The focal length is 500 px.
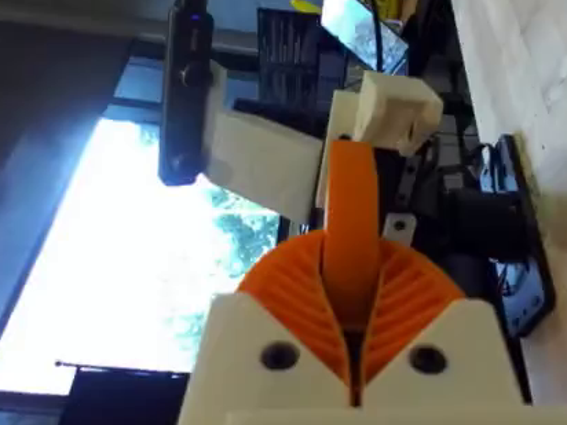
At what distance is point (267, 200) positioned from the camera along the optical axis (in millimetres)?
353

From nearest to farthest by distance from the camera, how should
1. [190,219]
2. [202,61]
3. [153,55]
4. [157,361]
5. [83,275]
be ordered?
[202,61] < [157,361] < [83,275] < [190,219] < [153,55]

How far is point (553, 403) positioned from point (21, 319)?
99.62 inches

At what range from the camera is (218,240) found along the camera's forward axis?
2801 mm

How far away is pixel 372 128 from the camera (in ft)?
0.839

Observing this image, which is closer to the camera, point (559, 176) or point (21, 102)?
point (559, 176)

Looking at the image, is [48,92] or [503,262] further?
[48,92]

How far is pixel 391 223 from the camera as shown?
0.317 meters

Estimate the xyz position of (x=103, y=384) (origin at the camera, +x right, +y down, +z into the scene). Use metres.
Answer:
(-0.680, 0.659, 1.999)

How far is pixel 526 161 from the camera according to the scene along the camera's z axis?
0.454m

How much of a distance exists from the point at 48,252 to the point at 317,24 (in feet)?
5.701

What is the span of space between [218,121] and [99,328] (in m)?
2.315

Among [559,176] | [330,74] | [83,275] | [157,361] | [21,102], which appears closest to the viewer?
[559,176]

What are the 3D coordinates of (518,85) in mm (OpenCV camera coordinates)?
(242, -131, 497)

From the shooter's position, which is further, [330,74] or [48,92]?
[48,92]

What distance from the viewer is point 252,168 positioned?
0.354 m

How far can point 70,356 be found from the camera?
236.3 cm

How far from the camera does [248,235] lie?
2.838 metres

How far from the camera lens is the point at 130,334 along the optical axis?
2445 mm

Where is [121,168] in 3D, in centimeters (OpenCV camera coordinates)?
(-91.6, -25.2, 299.6)

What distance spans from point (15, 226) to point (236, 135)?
8.875 ft

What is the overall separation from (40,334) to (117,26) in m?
2.156

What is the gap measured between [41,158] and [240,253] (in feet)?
4.087
